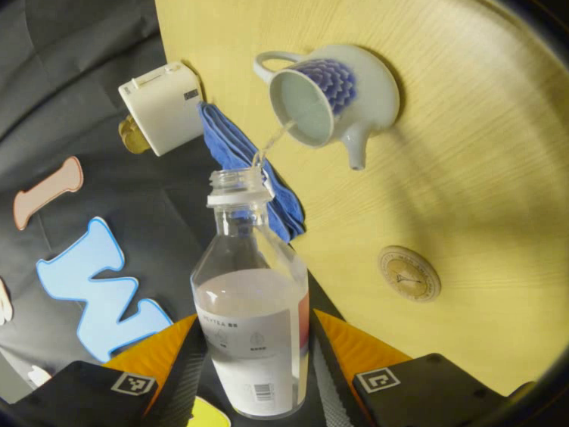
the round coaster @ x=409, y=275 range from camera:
11.0 inches
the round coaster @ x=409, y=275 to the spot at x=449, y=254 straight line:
3.4 inches
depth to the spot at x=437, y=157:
6.3 inches
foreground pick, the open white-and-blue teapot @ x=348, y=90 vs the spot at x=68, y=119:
the open white-and-blue teapot @ x=348, y=90
